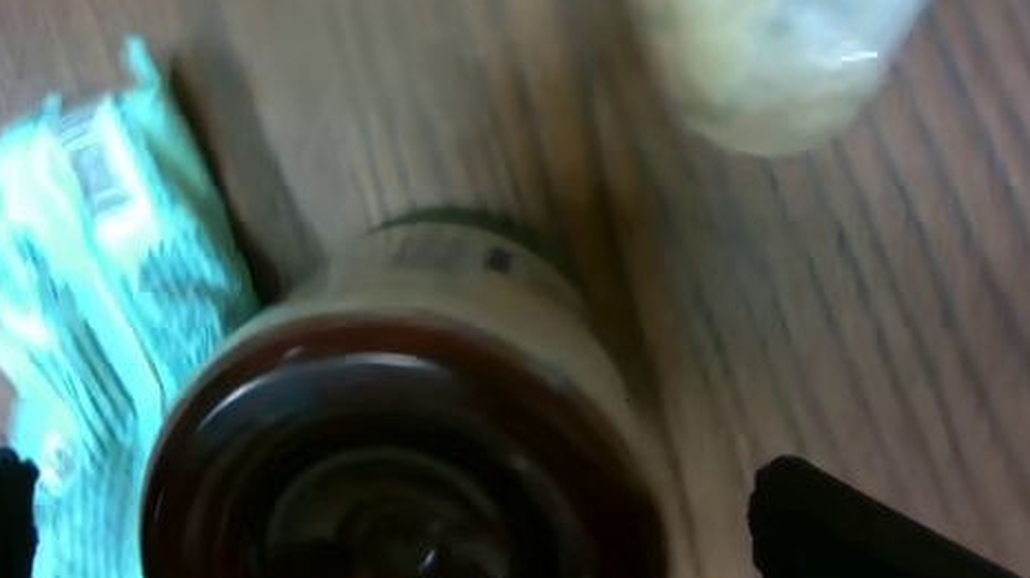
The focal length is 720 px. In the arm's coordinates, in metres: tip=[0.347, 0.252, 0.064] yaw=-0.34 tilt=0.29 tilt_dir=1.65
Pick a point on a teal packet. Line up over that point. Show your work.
Teal packet: at (58, 240)
Where the gripper would land: (408, 491)
Error right in the picture ≈ -0.081 m
Error up in the picture ≈ 0.022 m
Picture right, in the arm's axes = (cos(yaw), sin(yaw)) = (cos(-0.34), sin(-0.34)) = (0.943, -0.333)
Picture up, in the arm's axes = (-sin(yaw), cos(yaw)) = (0.333, 0.943)
Move = error right × picture right + error up × picture up = -0.081 × (0.943, -0.333) + 0.022 × (0.333, 0.943) = (-0.069, 0.048) m
Target = tip + move = (0.347, 0.252) + (-0.069, 0.048) = (0.278, 0.300) m
Length of the move = √((-0.069)² + 0.048²) = 0.084 m
Lined up before moving (within 0.02 m)? 0.084 ≥ 0.02, so no
